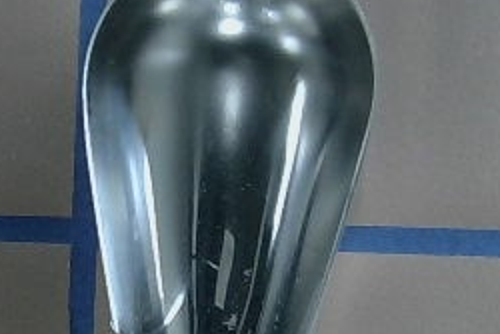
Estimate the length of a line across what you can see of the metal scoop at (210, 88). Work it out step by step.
Physical span: about 9.6 cm
Endpoints: (81, 88), (373, 88)
Span in pixels = 373 - 81 = 292 px
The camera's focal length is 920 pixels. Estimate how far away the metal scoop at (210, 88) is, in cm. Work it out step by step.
Distance = focal length * physical span / span in pixels = 920 * 9.6 / 292 = 30.2 cm
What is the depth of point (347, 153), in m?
0.31
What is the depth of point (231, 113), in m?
0.31
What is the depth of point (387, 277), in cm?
34.5
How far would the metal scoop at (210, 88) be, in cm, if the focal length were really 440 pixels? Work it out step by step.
Distance = focal length * physical span / span in pixels = 440 * 9.6 / 292 = 14.5 cm
